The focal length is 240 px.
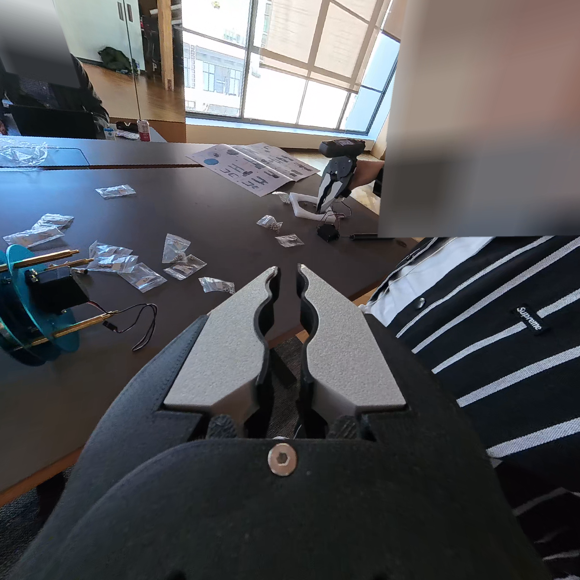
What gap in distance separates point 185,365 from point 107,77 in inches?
130.46

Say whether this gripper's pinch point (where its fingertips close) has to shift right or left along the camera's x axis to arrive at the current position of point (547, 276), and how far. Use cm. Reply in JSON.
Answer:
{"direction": "right", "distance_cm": 22.9}

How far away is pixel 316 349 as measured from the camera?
0.080m

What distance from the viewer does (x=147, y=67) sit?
7.636 feet

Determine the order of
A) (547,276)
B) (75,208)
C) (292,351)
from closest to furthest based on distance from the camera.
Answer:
(547,276), (75,208), (292,351)

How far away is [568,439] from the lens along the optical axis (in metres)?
0.162

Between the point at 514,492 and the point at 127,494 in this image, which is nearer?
the point at 127,494

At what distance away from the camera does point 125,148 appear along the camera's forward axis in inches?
26.36

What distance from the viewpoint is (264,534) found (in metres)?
0.041

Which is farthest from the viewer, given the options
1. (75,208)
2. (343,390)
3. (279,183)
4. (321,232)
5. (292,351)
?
(292,351)

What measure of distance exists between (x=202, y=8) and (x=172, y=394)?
4.308 m

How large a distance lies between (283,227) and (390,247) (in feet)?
0.996

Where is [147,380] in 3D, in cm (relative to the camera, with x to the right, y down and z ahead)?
(-4.2, 2.6, 7.1)

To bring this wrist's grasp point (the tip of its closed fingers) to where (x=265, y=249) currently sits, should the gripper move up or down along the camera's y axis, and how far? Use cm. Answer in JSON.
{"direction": "up", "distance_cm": 7.1}

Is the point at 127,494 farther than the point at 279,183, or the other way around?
the point at 279,183

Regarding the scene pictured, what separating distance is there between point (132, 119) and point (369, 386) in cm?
342.1

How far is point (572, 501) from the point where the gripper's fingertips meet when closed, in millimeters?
242

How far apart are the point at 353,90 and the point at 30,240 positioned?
6096mm

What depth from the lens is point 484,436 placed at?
0.198m

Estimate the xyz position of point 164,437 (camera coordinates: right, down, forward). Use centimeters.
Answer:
(-3.0, 3.5, 5.8)

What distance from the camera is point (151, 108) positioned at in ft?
8.334

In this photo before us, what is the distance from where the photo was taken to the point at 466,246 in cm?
27.4

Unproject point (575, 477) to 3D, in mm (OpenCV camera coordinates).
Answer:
(180, 119, 154)

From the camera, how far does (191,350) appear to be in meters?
0.080

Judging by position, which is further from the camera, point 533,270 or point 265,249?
point 265,249

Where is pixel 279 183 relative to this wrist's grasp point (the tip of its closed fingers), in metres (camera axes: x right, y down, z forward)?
(-0.032, -0.317, 0.605)

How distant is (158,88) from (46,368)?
3253 mm
